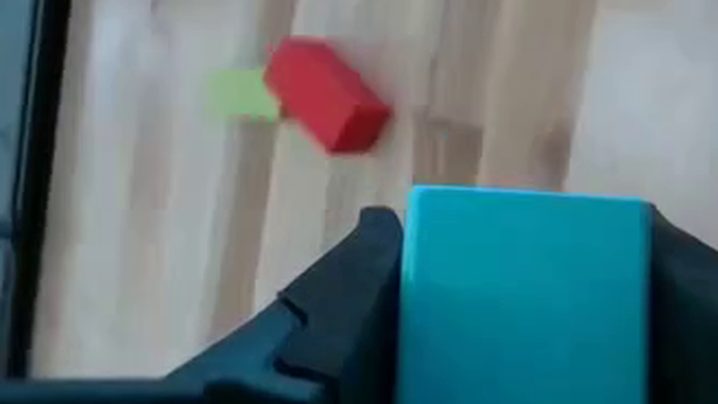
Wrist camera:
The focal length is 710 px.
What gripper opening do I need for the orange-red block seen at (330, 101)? 3.9 cm
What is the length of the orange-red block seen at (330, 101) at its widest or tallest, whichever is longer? 7.1 cm
